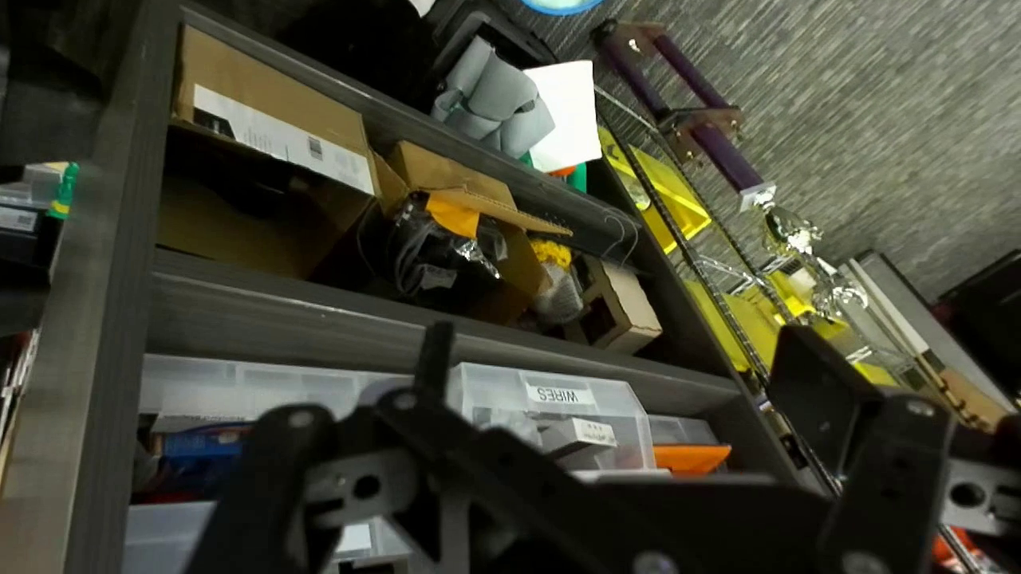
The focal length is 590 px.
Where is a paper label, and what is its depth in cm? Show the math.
Position in the image: (267, 134)
Edges: (194, 102), (371, 179)
Size in the image = √((371 − 194)² + (179 − 102)²) = 193 px
True size ≈ 20.4 cm
Distance = focal length × true size ÷ size in the image = 590 × 20.4 ÷ 193 = 62.4 cm
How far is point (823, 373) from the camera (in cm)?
13.7
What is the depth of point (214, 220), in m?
0.74
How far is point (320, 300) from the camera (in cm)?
49.7
